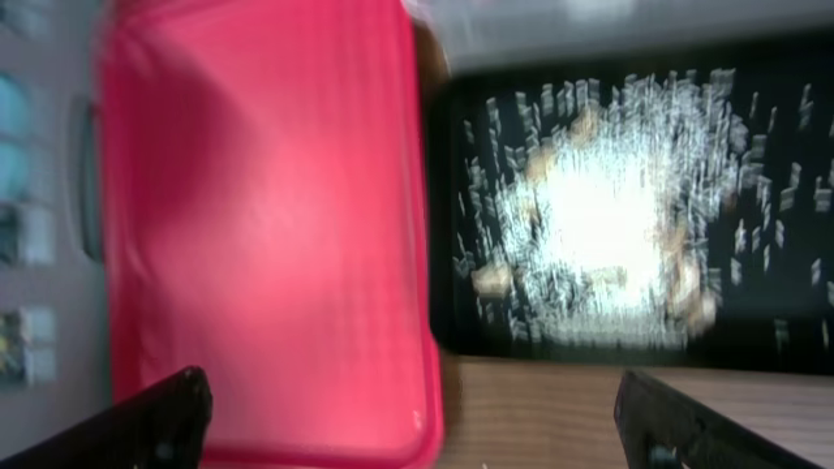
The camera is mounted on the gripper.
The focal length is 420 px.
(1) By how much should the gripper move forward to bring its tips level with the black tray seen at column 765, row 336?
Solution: 134 millimeters.
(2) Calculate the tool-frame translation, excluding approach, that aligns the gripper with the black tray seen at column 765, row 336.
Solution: 212 millimeters to the right and 90 millimeters down.
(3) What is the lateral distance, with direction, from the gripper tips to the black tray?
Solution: 212 millimeters to the right.
